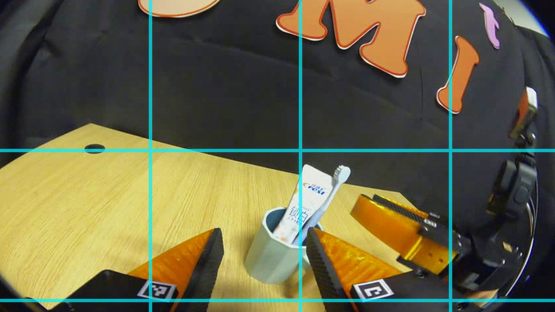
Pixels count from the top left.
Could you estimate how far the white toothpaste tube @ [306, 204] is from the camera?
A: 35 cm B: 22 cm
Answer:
B
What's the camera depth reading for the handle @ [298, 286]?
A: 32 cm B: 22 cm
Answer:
B
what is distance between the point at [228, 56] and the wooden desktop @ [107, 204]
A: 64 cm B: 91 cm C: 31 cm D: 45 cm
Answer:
D
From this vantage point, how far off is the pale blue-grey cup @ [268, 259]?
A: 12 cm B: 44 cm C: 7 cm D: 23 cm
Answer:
D
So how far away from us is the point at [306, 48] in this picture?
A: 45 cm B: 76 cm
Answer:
A
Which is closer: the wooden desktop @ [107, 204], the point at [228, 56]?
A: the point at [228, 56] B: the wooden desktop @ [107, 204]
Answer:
B
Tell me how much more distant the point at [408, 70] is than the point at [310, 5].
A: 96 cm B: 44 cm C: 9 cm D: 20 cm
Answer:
C
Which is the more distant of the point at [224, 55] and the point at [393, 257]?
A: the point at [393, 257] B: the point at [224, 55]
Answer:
B
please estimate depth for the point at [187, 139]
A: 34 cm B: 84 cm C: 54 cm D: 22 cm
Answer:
C
